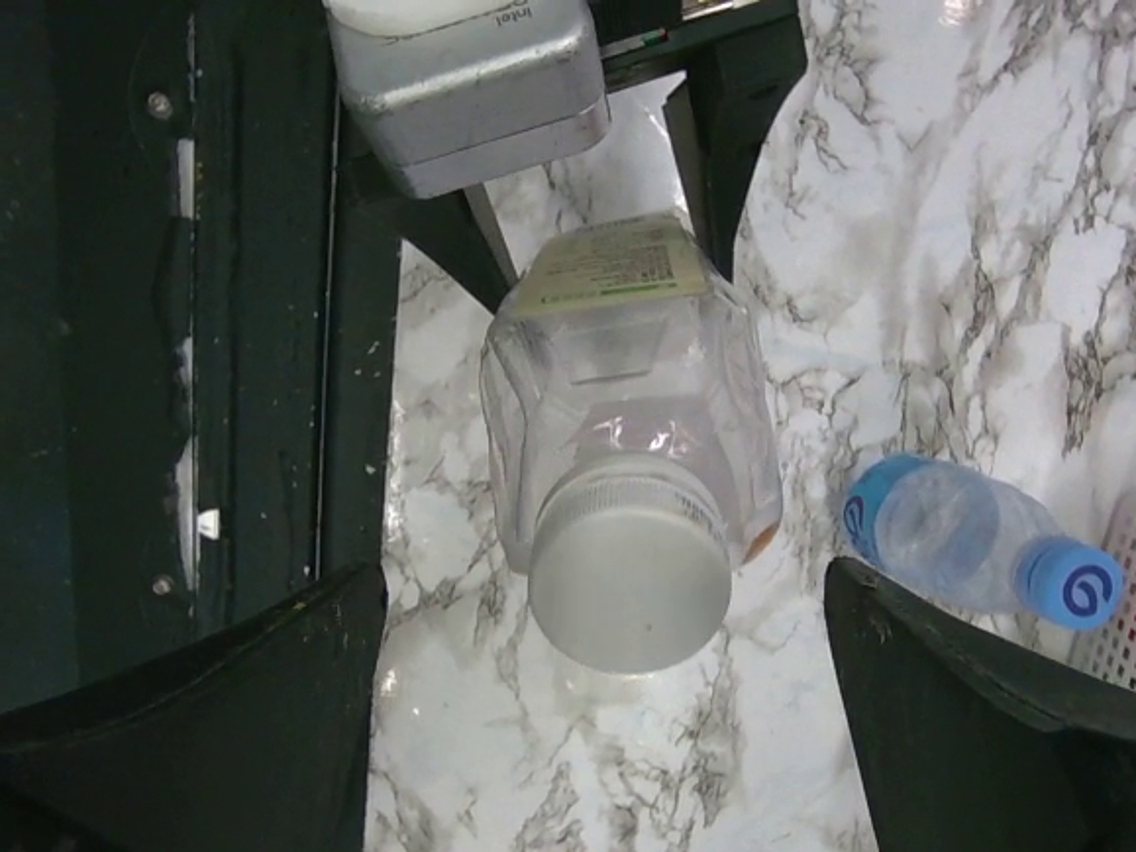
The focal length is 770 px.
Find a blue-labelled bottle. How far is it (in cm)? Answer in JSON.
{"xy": [948, 531], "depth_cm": 32.5}
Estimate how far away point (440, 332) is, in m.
0.395
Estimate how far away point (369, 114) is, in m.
0.120
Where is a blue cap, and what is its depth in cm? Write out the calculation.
Pixel: (1070, 580)
Endpoints: (1051, 621), (1085, 544)
Apparent span = √((1085 - 1051)² + (621 - 544)²) = 84 px
Real span ≈ 3.0 cm
Depth = focal length · real span / apparent span = 770 · 3.0 / 84 = 27.5 cm
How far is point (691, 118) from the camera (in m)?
0.224
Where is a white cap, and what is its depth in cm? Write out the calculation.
Pixel: (630, 574)
Endpoints: (630, 456), (630, 672)
Apparent span = 672 - 456 = 216 px
Real span ≈ 4.4 cm
Depth = focal length · real span / apparent span = 770 · 4.4 / 216 = 15.7 cm
